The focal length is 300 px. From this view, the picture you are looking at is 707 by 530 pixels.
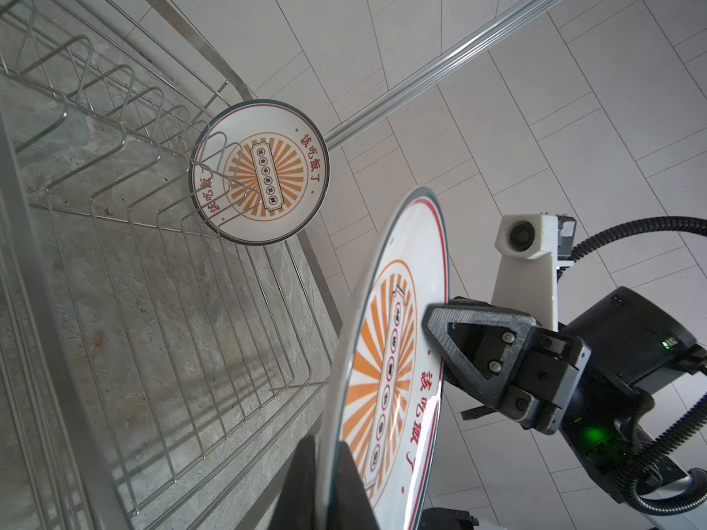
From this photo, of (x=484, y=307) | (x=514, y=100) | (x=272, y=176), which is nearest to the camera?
(x=484, y=307)

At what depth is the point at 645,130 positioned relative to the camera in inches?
26.65

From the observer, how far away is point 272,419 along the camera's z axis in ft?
1.110

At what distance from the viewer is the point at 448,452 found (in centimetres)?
70.0

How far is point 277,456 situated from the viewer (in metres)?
0.328

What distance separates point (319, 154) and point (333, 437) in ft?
1.172

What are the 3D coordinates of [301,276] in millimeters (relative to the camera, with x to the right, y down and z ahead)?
(-117, 25, 626)

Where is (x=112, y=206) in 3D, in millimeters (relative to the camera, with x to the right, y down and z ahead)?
(-230, -53, 255)

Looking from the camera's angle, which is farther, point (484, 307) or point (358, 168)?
point (358, 168)

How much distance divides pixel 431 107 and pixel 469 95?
3.36 inches

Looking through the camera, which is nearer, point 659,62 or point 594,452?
point 594,452

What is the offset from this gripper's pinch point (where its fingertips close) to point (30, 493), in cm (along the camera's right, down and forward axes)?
(-16.4, 6.0, 4.2)

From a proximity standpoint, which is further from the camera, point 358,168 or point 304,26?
point 358,168

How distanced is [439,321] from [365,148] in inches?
27.34

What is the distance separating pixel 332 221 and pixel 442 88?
40.1 centimetres

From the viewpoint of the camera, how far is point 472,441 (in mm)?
690

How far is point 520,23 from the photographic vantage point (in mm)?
735

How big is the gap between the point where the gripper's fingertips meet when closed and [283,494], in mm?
27

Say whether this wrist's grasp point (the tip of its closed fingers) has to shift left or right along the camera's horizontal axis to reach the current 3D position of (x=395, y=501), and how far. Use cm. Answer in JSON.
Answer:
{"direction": "right", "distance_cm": 3.7}

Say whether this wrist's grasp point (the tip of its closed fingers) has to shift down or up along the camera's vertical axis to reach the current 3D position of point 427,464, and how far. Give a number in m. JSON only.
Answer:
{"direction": "down", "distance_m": 0.073}

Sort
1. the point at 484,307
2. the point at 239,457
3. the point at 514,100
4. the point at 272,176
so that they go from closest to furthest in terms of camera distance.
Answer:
1. the point at 484,307
2. the point at 239,457
3. the point at 272,176
4. the point at 514,100

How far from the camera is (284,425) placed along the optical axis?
0.340 meters

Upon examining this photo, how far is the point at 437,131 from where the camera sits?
774 mm

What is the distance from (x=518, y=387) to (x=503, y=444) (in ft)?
1.898

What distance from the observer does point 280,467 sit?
32.6 centimetres

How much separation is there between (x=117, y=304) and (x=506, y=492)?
2.670 feet

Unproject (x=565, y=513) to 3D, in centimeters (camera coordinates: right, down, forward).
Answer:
(42.8, 47.5, 63.9)
